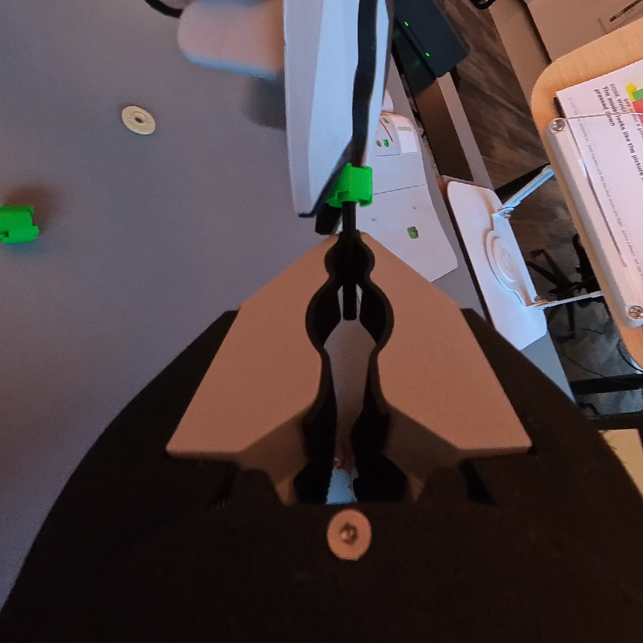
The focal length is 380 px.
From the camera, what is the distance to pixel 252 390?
0.079 meters

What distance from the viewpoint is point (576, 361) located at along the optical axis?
2563mm

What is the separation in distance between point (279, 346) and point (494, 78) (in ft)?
14.330

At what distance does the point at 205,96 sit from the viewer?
0.251m

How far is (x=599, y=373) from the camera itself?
283.1 cm

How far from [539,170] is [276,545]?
2.071 m

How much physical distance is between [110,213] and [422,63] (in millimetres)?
517

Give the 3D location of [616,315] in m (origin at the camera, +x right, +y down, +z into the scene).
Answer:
(0.281, -0.009, 0.336)

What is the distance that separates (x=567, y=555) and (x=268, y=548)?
0.038 meters

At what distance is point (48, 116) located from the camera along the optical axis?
0.190 m

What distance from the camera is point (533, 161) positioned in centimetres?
333.4

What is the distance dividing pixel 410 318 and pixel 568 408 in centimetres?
3.7

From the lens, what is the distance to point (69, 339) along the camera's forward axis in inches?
7.07

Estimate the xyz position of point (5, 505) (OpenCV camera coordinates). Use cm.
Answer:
(-11.2, 6.3, 15.9)

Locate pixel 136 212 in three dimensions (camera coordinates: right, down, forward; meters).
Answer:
(-0.098, -0.062, 0.208)

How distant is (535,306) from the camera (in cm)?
48.7

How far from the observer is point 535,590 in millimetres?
48
